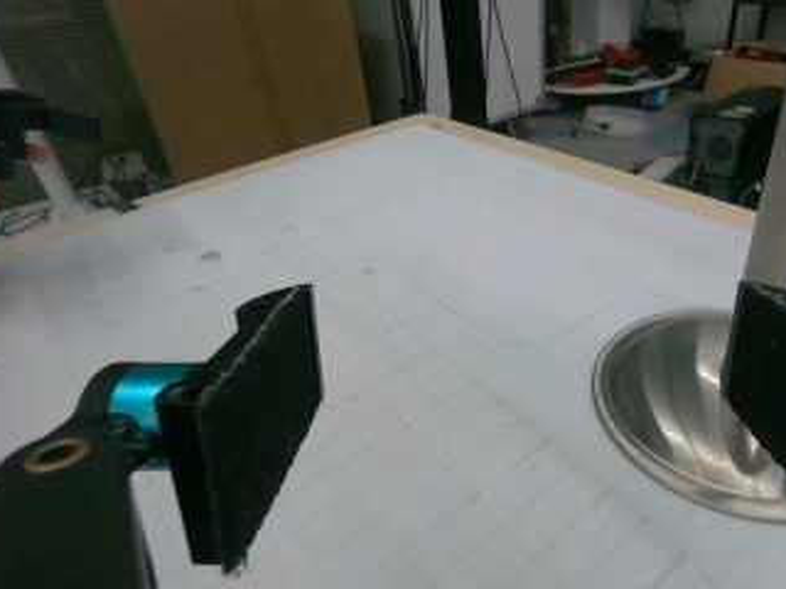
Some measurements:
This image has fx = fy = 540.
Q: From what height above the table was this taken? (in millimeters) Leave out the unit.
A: 212
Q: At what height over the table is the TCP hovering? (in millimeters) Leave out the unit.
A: 141
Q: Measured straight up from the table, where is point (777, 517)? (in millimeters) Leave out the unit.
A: 0
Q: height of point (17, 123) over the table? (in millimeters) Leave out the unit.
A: 128
